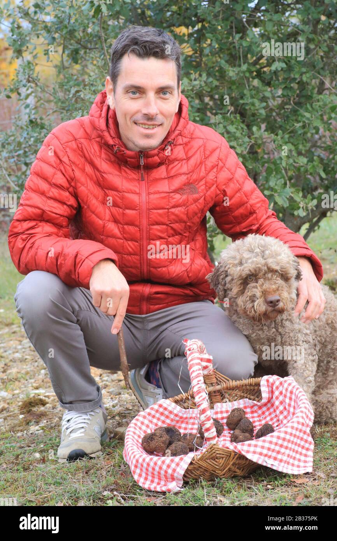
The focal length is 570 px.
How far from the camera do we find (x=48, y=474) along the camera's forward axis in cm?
294

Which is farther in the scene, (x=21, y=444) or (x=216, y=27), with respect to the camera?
(x=216, y=27)

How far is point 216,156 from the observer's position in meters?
3.39

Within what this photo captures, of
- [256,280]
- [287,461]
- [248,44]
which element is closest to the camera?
[287,461]

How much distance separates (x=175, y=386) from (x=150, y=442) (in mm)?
738

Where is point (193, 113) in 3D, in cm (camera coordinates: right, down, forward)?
(19, -119, 431)

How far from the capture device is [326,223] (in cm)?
794

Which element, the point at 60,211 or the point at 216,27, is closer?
the point at 60,211

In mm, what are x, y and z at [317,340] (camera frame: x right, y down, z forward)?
(874, 409, 3326)

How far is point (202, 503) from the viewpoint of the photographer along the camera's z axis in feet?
8.01

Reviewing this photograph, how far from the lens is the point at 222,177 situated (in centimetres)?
338

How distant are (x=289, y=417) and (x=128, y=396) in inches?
67.5

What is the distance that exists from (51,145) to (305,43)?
227cm

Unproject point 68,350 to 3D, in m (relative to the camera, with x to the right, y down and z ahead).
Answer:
(-0.56, 0.44, 3.15)

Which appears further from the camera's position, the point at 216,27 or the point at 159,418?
the point at 216,27

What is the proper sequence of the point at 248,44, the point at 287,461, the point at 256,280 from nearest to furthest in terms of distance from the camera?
the point at 287,461, the point at 256,280, the point at 248,44

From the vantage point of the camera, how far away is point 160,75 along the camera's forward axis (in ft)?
10.1

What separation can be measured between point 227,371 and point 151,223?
0.94 metres

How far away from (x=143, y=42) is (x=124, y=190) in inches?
31.4

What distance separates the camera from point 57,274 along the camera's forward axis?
10.1ft

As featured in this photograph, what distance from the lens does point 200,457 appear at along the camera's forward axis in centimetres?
251

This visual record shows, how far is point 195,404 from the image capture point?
2.97 meters

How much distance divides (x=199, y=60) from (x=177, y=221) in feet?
6.13
